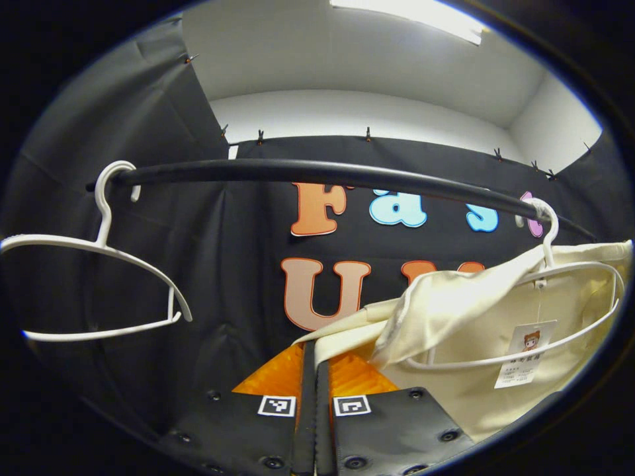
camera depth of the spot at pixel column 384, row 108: 116.6 centimeters
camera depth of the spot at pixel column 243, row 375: 66.7 centimeters
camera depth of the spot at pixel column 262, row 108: 119.7 centimeters
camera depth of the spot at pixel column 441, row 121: 103.4 centimeters
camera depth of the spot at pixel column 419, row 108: 113.9 centimeters
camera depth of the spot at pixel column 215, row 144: 79.4 centimeters
